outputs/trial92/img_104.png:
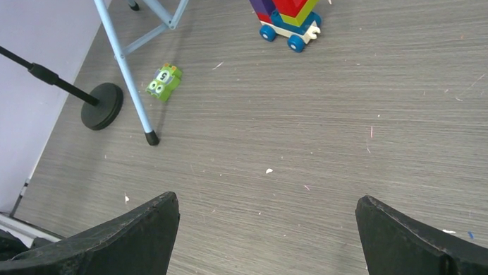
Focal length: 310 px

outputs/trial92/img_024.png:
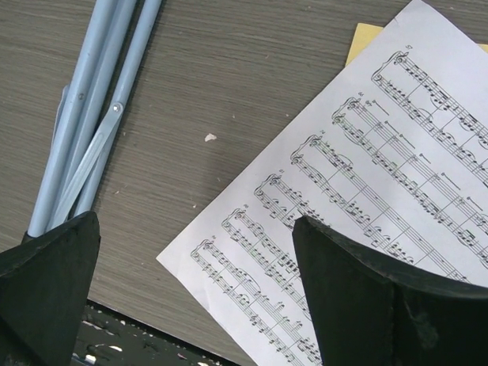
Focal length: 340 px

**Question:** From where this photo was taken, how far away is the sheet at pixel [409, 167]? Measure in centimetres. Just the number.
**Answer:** 26.2

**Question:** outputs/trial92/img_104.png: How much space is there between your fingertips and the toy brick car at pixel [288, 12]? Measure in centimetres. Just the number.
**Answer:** 37.2

